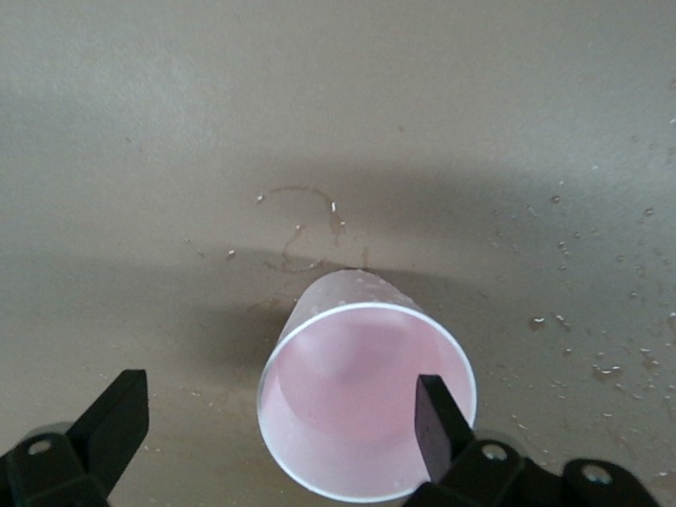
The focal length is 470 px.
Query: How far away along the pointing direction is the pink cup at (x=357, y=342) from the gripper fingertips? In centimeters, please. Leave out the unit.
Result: 7.9
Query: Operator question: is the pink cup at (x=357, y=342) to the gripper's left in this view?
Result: nope
